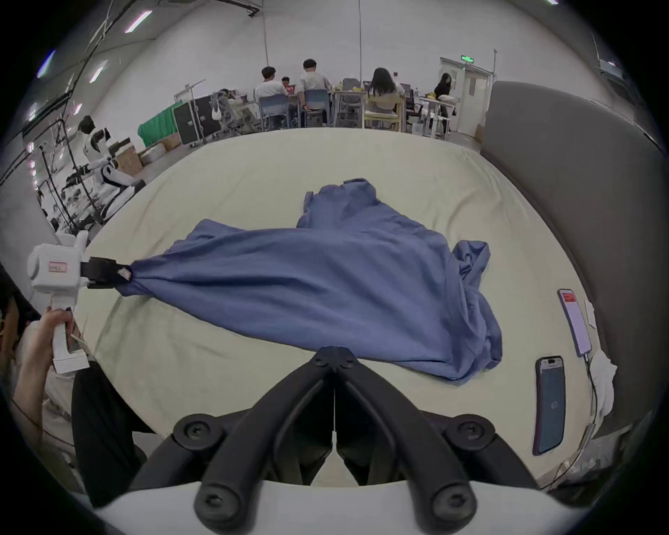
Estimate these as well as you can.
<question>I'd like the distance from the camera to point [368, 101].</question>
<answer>206 centimeters</answer>
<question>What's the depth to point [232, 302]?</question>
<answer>26 centimeters</answer>
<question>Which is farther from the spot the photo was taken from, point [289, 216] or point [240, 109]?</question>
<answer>point [240, 109]</answer>
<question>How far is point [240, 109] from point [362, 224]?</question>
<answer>427 centimeters</answer>
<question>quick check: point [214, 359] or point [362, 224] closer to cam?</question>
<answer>point [214, 359]</answer>
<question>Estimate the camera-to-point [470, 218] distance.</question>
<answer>40 centimeters</answer>
